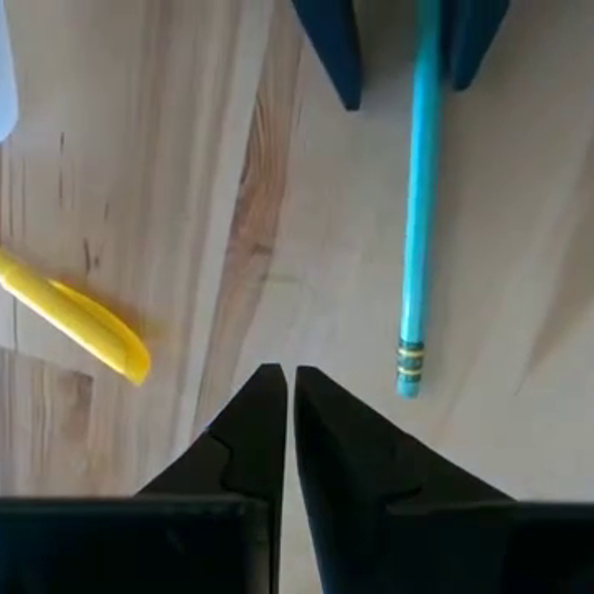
The forward offset of the yellow pen located at column 5, row 276 from the gripper's fingertips along the approach axis is 9.7 centimeters.
With the gripper as reference, the yellow pen located at column 5, row 276 sits to the left.
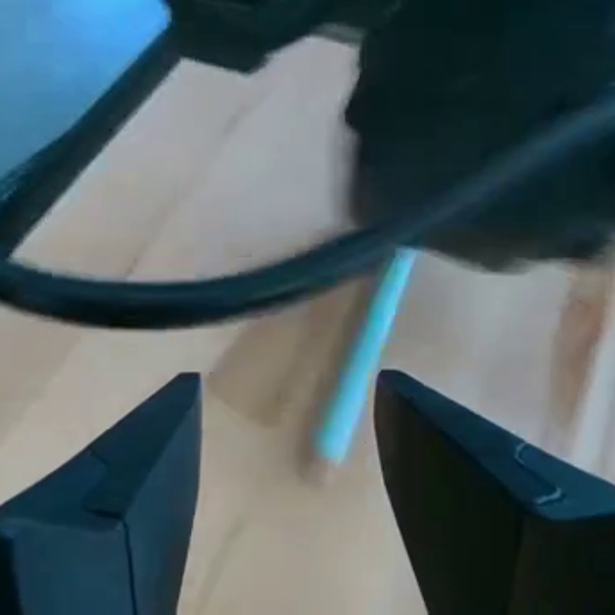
The forward offset of the teal pen located at column 362, row 365 from the gripper's fingertips along the approach axis is 9.6 centimeters.
With the gripper as reference, the teal pen located at column 362, row 365 sits to the right.
